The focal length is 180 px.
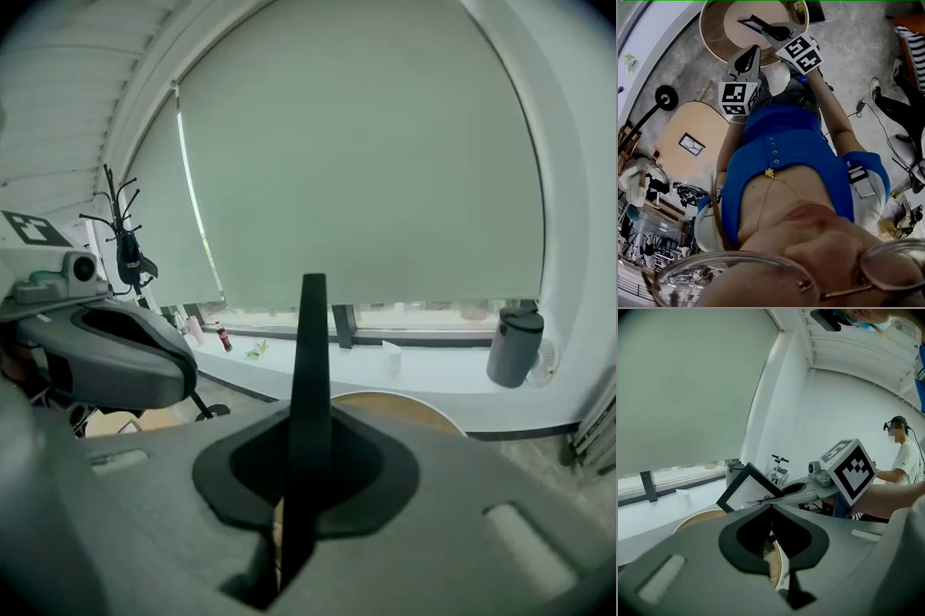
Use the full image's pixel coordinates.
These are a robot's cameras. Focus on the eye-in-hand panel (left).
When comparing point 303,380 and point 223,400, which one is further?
point 223,400

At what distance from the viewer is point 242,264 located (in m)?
1.06

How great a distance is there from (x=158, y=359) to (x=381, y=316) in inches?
44.91

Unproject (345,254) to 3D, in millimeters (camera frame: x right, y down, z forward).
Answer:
(164, -234, 763)

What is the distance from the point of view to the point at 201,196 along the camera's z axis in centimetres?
99.8

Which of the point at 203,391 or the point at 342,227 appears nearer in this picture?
the point at 342,227

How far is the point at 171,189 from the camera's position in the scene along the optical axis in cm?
111.6

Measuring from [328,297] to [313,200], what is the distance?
1.502 ft

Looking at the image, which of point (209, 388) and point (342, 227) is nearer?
point (342, 227)

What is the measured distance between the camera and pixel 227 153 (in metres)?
0.79

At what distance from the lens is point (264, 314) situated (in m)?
1.47

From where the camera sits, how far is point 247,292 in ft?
3.74

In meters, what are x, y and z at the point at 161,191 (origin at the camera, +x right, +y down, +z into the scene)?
(-1.287, -1.016, 1.184)

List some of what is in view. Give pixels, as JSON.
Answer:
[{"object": "grey bin", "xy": [512, 348]}, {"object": "table", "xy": [402, 414]}]

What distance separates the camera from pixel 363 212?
0.66 meters

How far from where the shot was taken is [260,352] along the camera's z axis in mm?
1202

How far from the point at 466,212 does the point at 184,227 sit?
1721mm

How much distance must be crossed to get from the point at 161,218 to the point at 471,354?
2454 millimetres
